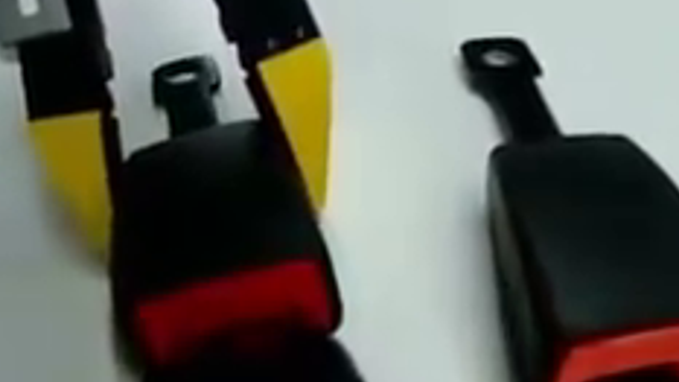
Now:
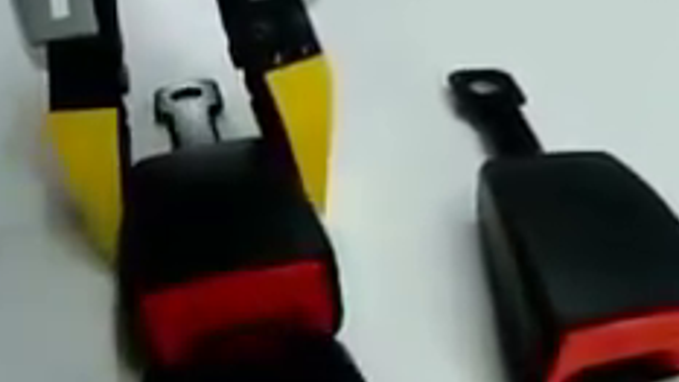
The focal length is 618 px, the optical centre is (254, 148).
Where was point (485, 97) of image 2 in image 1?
[499, 70]
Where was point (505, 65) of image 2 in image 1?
[520, 32]
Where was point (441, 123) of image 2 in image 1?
[452, 98]
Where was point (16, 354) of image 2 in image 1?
[17, 353]
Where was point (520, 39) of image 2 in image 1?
[537, 3]
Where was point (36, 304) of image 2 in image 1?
[37, 301]
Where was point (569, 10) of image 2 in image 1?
out of view
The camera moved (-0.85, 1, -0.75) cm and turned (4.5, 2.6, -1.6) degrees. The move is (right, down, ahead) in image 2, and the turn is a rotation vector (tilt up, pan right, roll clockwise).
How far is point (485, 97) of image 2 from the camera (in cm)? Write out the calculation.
Match in image 1: (499, 70)
Lens distortion: too large to triangulate
Estimated depth ≈ 22.5 cm
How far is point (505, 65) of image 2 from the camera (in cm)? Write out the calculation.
Match in image 1: (520, 32)
Lens distortion: too large to triangulate
Estimated depth ≈ 25.8 cm
